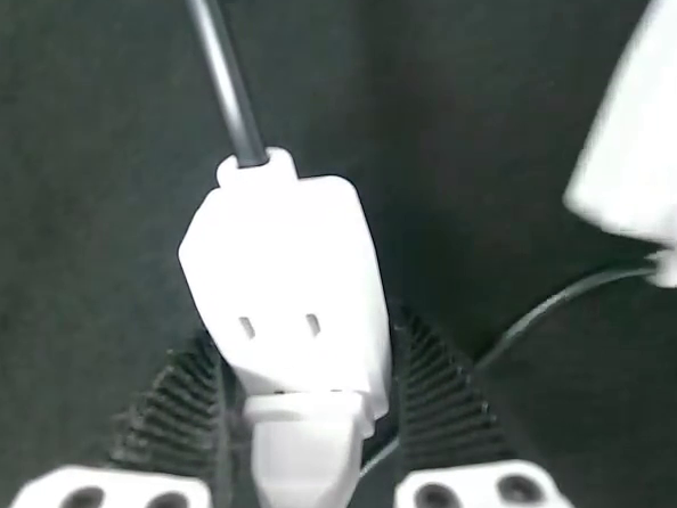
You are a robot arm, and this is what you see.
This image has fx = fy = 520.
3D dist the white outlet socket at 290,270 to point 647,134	3.0 inches
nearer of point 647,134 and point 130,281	Point 647,134
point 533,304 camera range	4.9 inches
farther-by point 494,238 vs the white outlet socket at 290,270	1.2 inches
